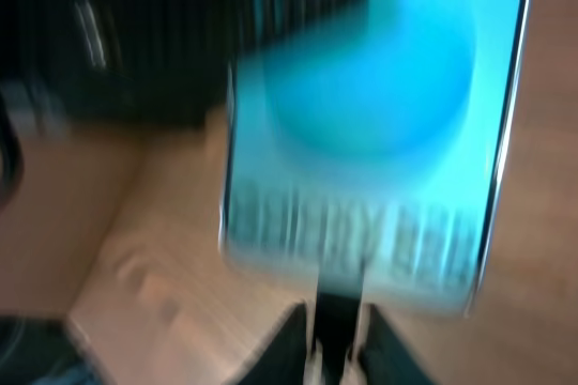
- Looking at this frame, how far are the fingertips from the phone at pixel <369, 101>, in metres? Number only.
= 0.058
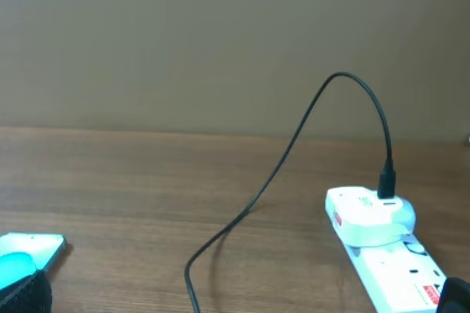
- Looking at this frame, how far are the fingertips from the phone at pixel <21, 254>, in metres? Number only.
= 0.348
